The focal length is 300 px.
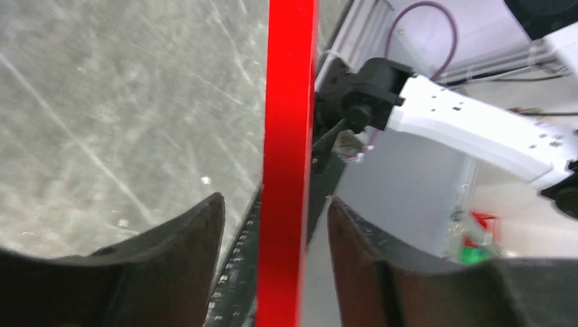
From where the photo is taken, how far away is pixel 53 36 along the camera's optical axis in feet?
0.980

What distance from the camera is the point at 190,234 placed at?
92 millimetres

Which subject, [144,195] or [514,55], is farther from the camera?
[514,55]

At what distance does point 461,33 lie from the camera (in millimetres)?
581

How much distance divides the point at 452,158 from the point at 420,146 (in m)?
0.142

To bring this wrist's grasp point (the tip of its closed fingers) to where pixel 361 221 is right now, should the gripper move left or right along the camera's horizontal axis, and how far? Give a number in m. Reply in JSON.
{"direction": "right", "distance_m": 0.033}

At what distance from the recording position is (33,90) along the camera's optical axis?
0.950 feet

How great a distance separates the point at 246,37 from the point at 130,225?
0.292 metres

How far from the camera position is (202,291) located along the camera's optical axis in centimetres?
10.3

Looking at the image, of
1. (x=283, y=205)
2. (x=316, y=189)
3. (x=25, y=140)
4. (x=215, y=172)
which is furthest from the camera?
(x=316, y=189)

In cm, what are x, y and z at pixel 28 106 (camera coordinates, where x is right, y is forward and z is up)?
(-25.6, 28.7, 5.8)

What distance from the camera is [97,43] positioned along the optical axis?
1.049ft

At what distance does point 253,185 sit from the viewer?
0.423 m

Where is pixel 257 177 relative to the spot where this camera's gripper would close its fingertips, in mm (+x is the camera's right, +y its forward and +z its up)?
(-39, 277, 0)

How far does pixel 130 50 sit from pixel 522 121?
460 millimetres

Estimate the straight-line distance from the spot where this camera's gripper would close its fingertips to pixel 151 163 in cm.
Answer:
25.4

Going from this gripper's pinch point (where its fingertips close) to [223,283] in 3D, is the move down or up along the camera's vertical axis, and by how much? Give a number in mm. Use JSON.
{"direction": "down", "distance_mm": 142}

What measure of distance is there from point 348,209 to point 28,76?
34.4cm

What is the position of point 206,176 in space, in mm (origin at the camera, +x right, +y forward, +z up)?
(-107, 386, -15)

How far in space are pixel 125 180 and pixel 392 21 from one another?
575 mm

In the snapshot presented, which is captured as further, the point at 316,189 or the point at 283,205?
the point at 316,189

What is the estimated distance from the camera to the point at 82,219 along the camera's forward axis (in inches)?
12.19

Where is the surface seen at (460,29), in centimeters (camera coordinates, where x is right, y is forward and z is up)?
(34.0, 57.4, 26.8)

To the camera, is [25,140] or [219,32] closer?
[25,140]

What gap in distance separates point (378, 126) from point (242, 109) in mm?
189

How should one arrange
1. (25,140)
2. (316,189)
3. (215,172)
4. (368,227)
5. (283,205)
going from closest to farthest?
(368,227), (283,205), (25,140), (215,172), (316,189)

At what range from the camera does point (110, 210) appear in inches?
12.77
